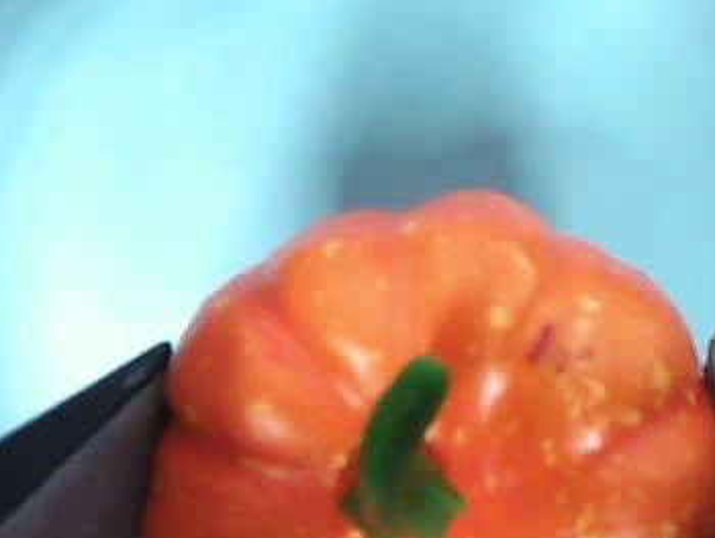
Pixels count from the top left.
### closer one? the point at (88, 434) / the point at (287, 84)
(A) the point at (287, 84)
(B) the point at (88, 434)
(B) the point at (88, 434)

### From the point at (305, 506), how far is the point at (186, 172)?
(A) 97 millimeters
(B) 173 millimeters
(A) 97 millimeters

### Give me the range from the camera to the point at (186, 172).
(A) 65 millimeters
(B) 93 millimeters
(C) 131 millimeters
(D) 185 millimeters
(D) 185 millimeters

### Find the depth of the point at (646, 320).
(A) 218 millimeters
(B) 437 millimeters
(C) 109 millimeters
(D) 876 millimeters
(C) 109 millimeters

### Is the point at (15, 391) nearer to the camera than the point at (305, 506), or the other way round?
(A) the point at (15, 391)
(B) the point at (305, 506)
(B) the point at (305, 506)

### Roughly how far is the point at (287, 84) from the point at (497, 43) in the actual scene?
(A) 84 millimeters
(B) 168 millimeters
(C) 43 millimeters
(C) 43 millimeters

### What's the z-distance of the point at (497, 43) from the camera?
(A) 177 millimeters
(B) 316 millimeters
(A) 177 millimeters

